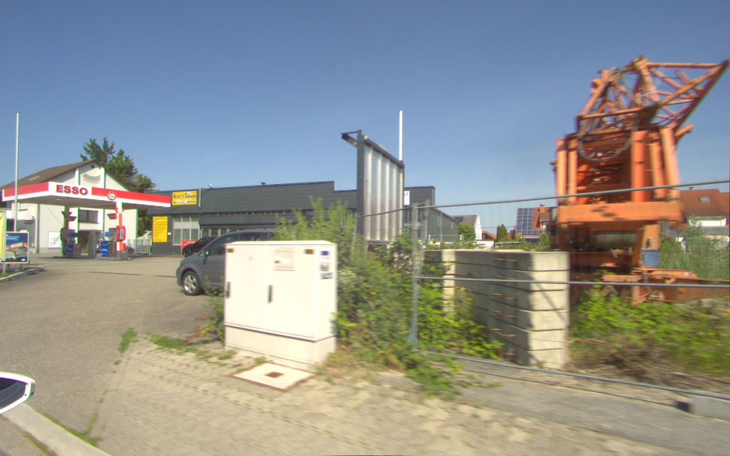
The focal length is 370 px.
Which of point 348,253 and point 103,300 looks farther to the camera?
point 103,300

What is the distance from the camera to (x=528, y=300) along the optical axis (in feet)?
15.4

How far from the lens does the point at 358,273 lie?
5.90m

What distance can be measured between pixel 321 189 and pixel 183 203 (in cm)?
1500

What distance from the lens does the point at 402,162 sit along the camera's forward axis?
519 inches

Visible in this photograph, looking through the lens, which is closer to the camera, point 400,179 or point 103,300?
point 103,300

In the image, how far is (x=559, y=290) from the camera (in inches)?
183

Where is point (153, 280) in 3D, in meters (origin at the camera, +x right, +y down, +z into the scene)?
(-6.98, 1.43, 12.31)

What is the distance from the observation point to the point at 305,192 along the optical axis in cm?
3138

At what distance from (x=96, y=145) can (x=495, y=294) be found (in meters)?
67.9

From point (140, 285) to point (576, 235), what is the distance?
11894 mm

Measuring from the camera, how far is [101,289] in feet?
34.5

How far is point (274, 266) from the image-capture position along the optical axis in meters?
4.58

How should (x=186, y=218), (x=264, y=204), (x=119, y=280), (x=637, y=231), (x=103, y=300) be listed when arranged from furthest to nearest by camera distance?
(x=186, y=218), (x=264, y=204), (x=119, y=280), (x=103, y=300), (x=637, y=231)

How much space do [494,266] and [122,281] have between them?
1180 centimetres

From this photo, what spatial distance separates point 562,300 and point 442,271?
2871mm

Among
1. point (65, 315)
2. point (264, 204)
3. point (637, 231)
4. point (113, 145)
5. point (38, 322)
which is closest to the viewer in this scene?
point (637, 231)

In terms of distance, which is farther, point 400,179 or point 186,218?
point 186,218

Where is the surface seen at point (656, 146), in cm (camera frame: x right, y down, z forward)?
(365, -107, 468)

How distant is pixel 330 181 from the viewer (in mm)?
30566

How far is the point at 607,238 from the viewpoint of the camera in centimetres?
456

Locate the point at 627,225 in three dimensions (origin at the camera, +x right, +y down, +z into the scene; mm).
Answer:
(3060, -102, 4366)

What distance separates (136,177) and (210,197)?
32404 millimetres
